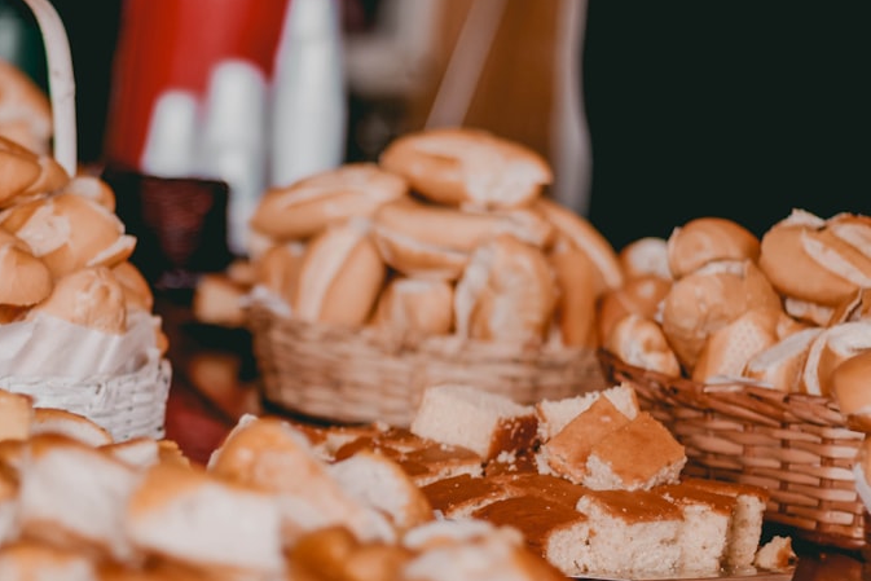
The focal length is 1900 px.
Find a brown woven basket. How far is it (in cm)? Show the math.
Pixel: (400, 369)
Endpoints: (258, 364), (605, 377)
Apparent span = sqrt((605 - 258)^2 + (377 - 364)^2) = 347 px
Real span: about 27.4 cm
Depth = focal length * real span / apparent span = 1900 * 27.4 / 347 = 150.0 cm
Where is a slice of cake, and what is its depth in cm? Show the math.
Pixel: (475, 419)
Endpoints: (417, 409), (536, 431)
Apparent span = sqrt((536 - 417)^2 + (431 - 409)^2) = 121 px
Real span: about 8.1 cm
Depth = focal length * real span / apparent span = 1900 * 8.1 / 121 = 127.2 cm
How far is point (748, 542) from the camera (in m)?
1.200
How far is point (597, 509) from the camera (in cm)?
115.5
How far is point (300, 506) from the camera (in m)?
0.929
